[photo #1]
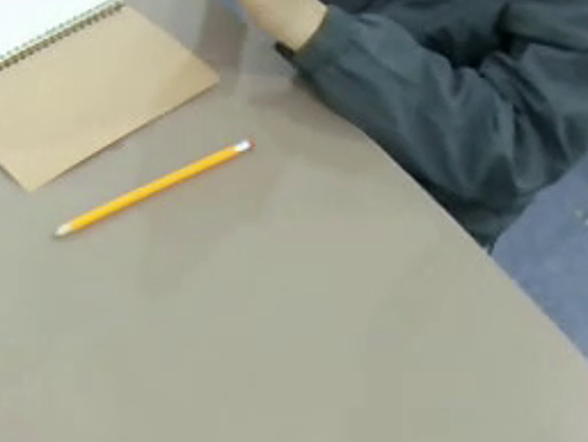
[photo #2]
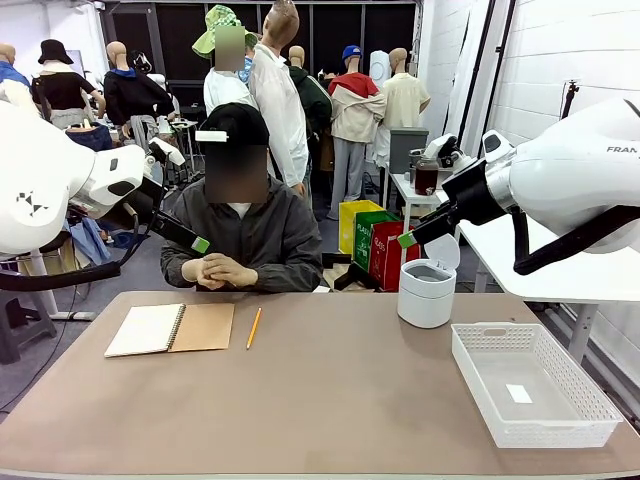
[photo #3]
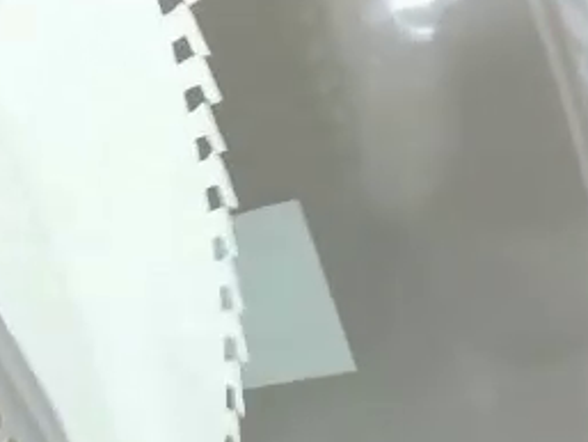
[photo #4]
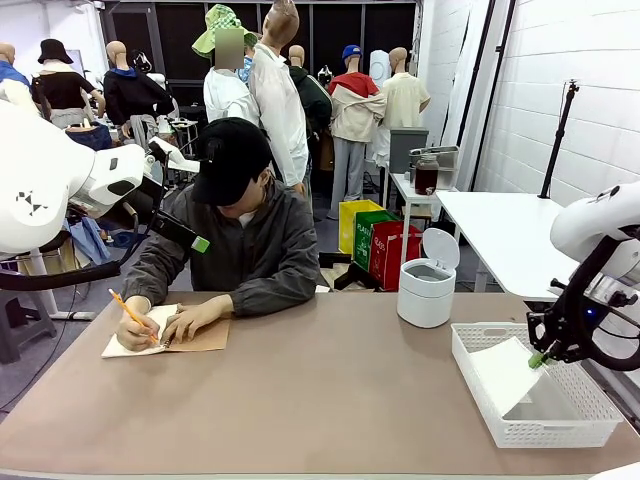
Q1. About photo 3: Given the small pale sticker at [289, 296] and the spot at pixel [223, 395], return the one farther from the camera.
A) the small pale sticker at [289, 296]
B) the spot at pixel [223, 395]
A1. A

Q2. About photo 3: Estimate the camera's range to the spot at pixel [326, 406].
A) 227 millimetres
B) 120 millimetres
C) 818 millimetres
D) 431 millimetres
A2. A

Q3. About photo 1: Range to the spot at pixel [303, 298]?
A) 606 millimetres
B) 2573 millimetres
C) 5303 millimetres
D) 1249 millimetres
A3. A

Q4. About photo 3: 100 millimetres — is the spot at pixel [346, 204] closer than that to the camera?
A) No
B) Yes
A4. A

